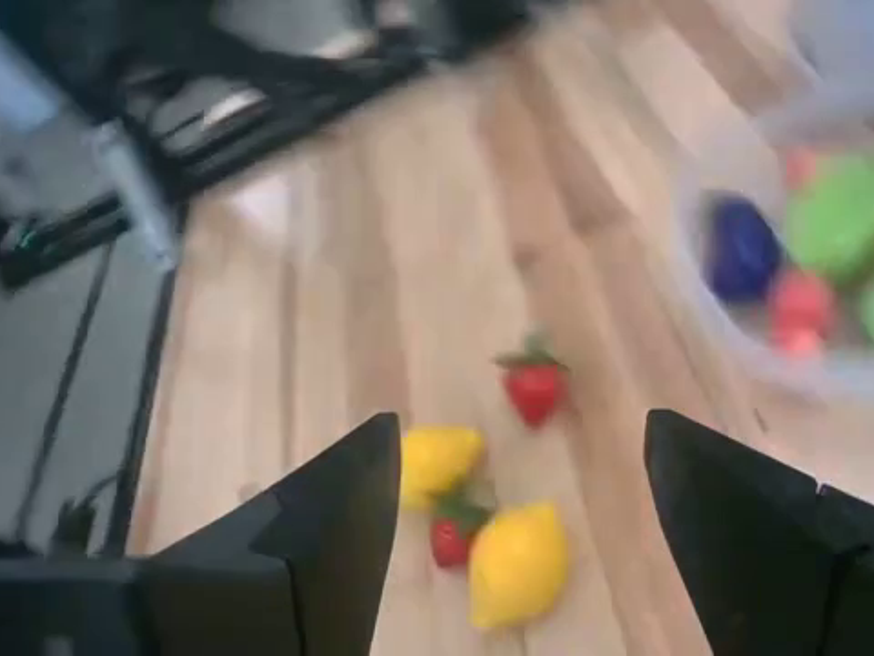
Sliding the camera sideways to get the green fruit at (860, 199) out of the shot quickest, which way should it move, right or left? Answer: Left.
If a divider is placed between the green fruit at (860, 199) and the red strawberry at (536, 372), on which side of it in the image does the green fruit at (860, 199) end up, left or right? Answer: Right.
